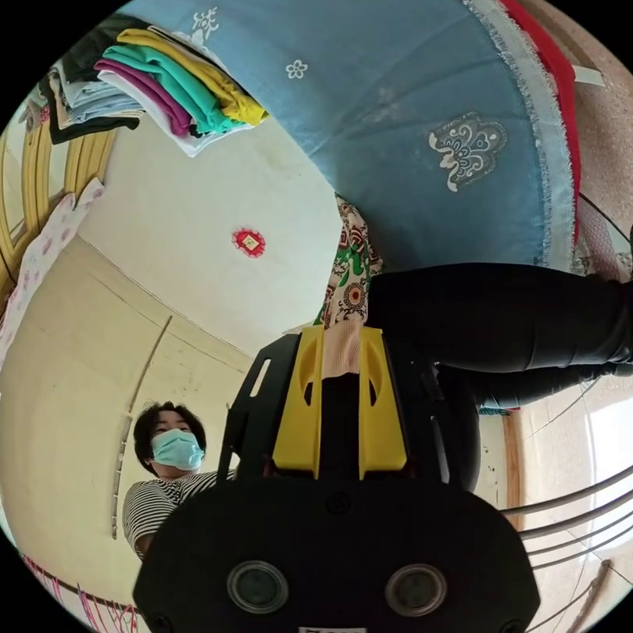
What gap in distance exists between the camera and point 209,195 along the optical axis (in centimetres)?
118.1

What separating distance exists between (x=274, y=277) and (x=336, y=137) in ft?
5.274

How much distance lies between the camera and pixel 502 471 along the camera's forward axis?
1.693 m

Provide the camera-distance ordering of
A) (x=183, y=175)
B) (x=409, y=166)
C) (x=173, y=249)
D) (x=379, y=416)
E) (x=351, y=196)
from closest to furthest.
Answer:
(x=379, y=416)
(x=409, y=166)
(x=351, y=196)
(x=183, y=175)
(x=173, y=249)

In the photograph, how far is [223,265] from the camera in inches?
67.06

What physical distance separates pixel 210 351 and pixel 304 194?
93.01 inches

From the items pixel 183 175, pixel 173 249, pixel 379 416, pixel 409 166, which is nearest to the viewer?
pixel 379 416

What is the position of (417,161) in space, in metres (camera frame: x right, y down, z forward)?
(0.116, -0.191, 0.210)

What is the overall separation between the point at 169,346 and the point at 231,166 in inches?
84.70

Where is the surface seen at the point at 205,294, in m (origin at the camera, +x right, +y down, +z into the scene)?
(-1.110, -0.231, 2.041)

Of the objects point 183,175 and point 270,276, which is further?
point 270,276

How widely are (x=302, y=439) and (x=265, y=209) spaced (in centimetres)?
142.6

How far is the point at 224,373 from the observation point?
2.827m

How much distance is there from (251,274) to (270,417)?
6.003ft

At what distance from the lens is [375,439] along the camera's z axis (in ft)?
0.201

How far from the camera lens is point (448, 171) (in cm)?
20.5

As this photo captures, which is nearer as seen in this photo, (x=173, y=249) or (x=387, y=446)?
(x=387, y=446)

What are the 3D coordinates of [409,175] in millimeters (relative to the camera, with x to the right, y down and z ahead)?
(112, -180, 228)

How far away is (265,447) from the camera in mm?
60

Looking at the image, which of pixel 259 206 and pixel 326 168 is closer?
pixel 326 168

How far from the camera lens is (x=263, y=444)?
0.201 ft

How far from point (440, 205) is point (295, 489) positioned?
12.91 inches

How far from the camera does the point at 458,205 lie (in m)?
0.235
